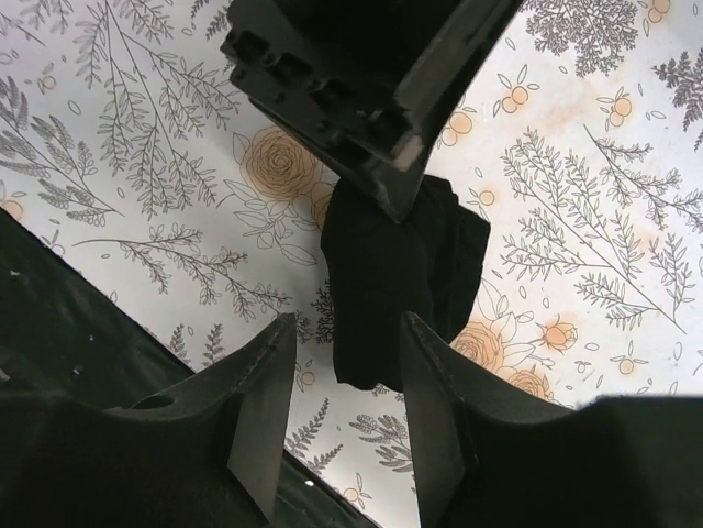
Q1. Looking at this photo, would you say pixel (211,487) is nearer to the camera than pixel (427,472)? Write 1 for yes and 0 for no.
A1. 1

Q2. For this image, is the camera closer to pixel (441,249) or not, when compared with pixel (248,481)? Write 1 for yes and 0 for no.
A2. 0

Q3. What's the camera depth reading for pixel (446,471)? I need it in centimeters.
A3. From the viewpoint of this photo, pixel (446,471) is 7.8cm away.

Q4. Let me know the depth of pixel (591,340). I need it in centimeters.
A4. The camera is separated from pixel (591,340) by 25.0cm.

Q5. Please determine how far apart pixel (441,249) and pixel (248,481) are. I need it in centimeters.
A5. Between pixel (441,249) and pixel (248,481), the distance is 15.6cm.

